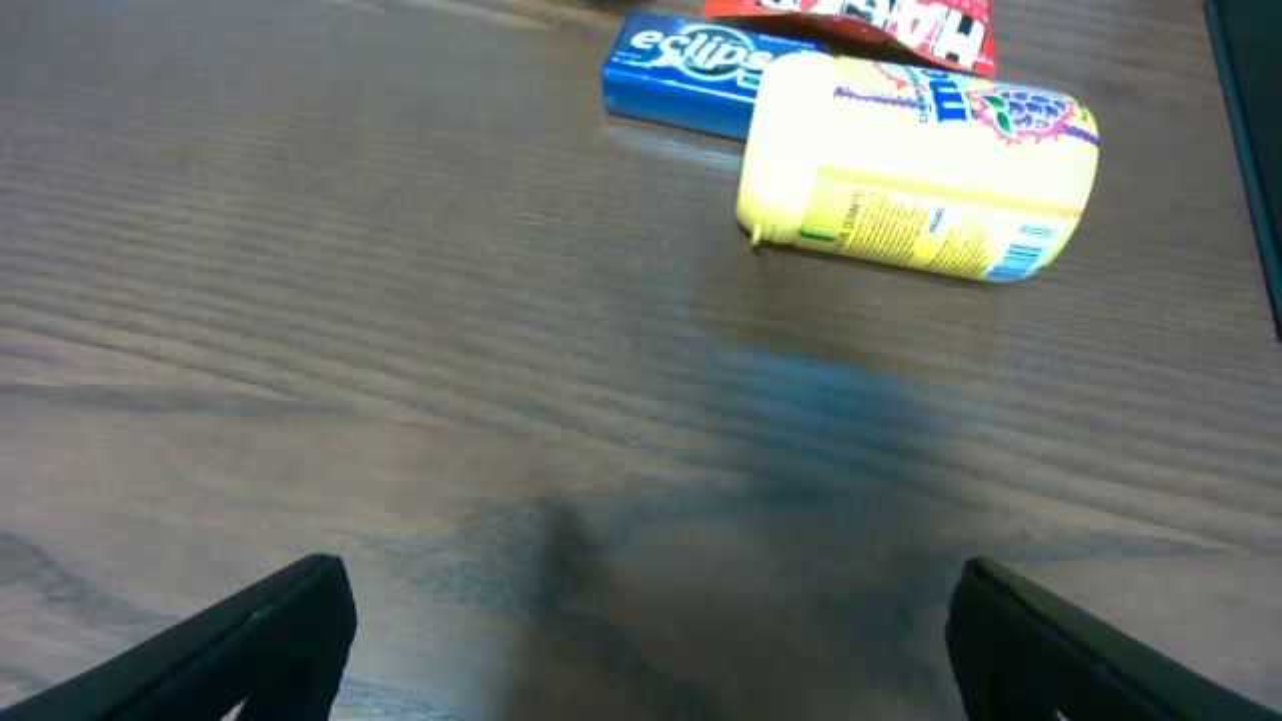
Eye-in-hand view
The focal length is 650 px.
Say someone nudges the red packet at (x=942, y=29) straight away from the middle of the picture. Would it slide right or left?
(A) left
(B) right
(B) right
Which side of the frame, right or left, is free of the yellow bottle at (x=918, y=169)?
(A) right
(B) left
(B) left
Gust hitting the yellow bottle at (x=918, y=169) on its outward-facing side: would it move left or right in the photo?
(A) right
(B) left
(B) left
With left and right reversed by mistake, which of the blue Oreo pack or the red packet at (x=942, y=29) would be picked as 'the one on the right'?
(A) the red packet
(B) the blue Oreo pack
(B) the blue Oreo pack
